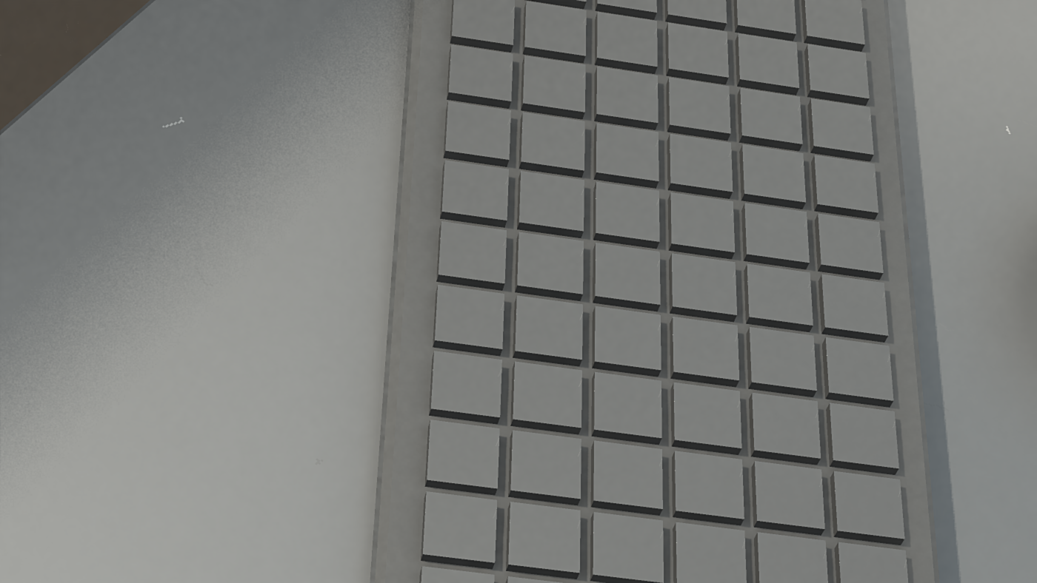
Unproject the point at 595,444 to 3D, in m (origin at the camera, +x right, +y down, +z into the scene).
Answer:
(0.018, 0.035, 0.548)

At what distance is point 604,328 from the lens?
568 mm

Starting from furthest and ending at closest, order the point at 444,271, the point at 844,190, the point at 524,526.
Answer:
the point at 844,190, the point at 444,271, the point at 524,526

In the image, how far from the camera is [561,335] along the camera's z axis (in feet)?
1.851

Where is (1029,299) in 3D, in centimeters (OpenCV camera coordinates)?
(13.2, 0.2, 62.1)

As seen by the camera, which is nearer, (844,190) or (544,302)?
(544,302)

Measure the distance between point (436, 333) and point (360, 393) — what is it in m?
0.024

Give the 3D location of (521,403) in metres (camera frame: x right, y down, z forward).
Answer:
(0.001, 0.026, 0.551)

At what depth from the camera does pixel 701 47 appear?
2.057 feet

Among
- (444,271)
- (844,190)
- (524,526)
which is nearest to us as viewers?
(524,526)

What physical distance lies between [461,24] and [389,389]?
112 mm

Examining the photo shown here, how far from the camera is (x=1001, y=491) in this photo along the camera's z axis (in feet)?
1.916

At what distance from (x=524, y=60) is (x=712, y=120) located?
51mm

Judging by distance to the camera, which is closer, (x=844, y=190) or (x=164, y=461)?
(x=164, y=461)

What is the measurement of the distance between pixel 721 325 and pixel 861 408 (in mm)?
39

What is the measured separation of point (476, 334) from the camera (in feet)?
1.836

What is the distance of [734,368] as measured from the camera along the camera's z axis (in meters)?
0.569

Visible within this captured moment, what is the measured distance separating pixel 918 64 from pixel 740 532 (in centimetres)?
17.9

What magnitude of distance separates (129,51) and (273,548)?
14.7cm

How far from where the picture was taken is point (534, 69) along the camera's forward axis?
611 mm

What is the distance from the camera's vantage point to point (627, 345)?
0.566 m

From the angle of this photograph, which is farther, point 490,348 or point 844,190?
point 844,190

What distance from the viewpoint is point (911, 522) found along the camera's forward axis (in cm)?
55.6
